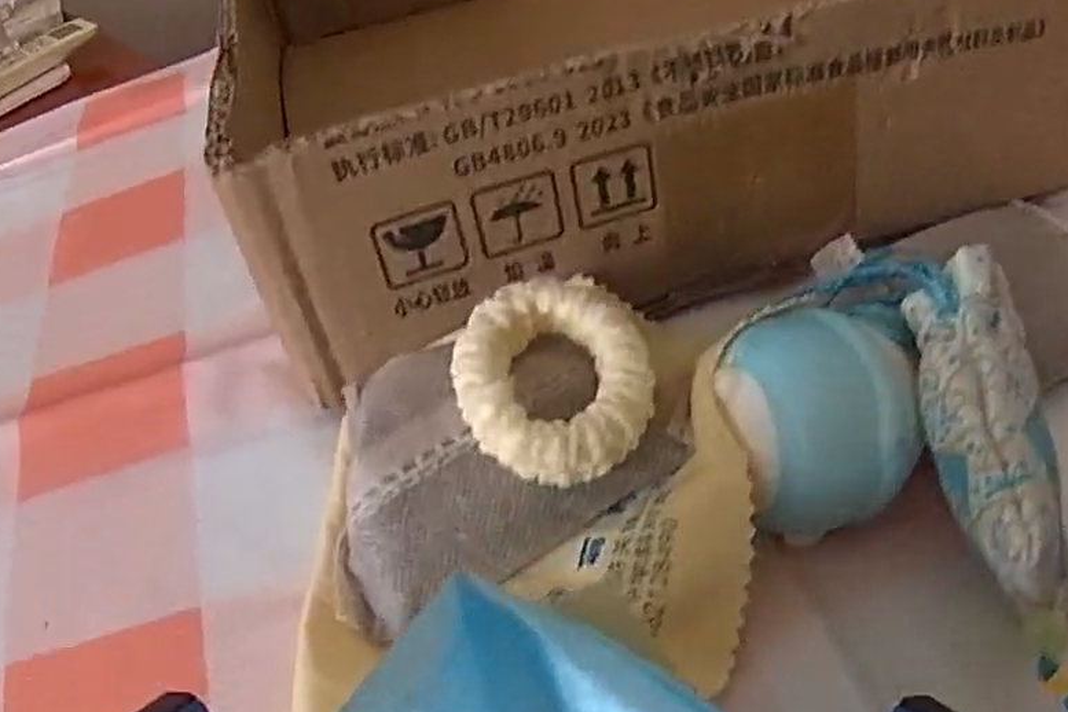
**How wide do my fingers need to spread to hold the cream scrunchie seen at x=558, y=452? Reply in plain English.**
About 0.041 m.

